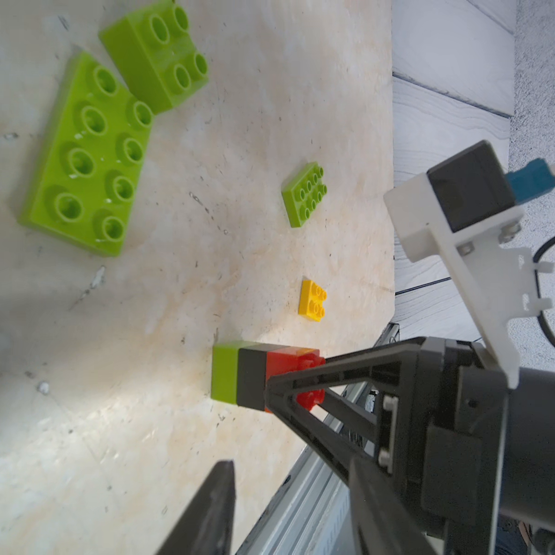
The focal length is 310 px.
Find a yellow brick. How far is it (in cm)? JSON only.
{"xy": [314, 295], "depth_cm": 29.3}
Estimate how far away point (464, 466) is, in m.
0.10
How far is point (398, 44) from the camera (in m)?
0.60
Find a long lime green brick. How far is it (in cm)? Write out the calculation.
Position in the image: (79, 201)
Edge pixels: (68, 240), (117, 79)
Size in the image = sqrt((117 - 68)^2 + (240 - 79)^2) = 168 px
Physical size: about 6.2 cm
Depth = focal length * physical size / size in the image = 310 * 6.2 / 168 = 11.4 cm
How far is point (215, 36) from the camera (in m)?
0.18
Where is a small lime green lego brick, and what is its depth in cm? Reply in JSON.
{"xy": [305, 191], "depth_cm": 26.6}
